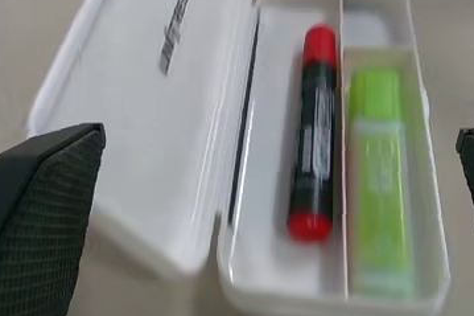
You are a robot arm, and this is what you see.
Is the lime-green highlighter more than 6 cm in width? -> no
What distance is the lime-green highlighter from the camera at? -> 20 cm
